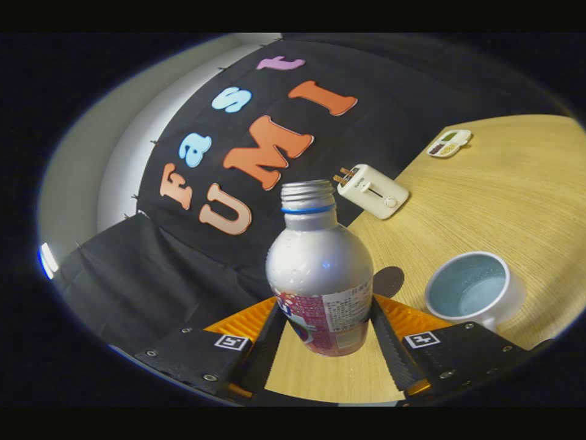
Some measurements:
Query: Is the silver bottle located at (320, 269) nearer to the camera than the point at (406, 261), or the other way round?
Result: silver bottle located at (320, 269)
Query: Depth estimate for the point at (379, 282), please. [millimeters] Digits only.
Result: 344
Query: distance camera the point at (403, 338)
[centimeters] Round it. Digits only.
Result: 6
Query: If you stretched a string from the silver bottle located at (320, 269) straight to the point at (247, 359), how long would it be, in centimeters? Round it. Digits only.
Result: 6
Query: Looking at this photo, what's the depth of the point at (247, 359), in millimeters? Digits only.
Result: 64
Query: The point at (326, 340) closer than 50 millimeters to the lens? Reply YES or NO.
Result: NO
